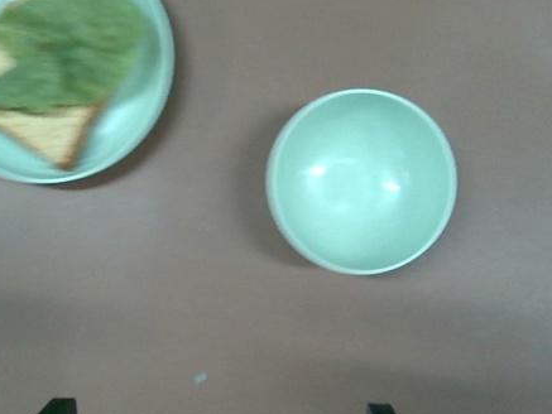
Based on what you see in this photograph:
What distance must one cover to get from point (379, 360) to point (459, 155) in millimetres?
183

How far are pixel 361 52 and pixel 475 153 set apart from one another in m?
0.13

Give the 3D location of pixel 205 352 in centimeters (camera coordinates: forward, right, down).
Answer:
(39.8, -5.9, 12.2)

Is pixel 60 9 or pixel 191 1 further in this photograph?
pixel 191 1

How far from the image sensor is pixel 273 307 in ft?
1.32

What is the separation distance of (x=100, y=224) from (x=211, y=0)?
0.690 ft

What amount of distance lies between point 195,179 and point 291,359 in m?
0.17

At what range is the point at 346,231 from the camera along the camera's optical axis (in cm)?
39.4

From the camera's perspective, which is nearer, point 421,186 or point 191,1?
point 421,186

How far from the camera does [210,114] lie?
1.361 feet

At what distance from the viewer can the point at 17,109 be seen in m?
0.38

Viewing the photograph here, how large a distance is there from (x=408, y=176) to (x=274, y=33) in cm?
16.4

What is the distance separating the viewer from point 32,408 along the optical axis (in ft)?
1.27

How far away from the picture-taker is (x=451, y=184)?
366 millimetres

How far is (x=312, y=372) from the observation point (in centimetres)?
40.0

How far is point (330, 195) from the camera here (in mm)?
400

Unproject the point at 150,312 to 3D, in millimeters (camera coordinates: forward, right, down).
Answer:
(399, -105, 88)

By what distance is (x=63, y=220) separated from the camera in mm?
403

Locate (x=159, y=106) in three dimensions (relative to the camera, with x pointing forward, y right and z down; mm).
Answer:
(397, -94, -80)

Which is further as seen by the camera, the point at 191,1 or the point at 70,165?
the point at 191,1

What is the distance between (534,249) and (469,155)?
3.75 inches
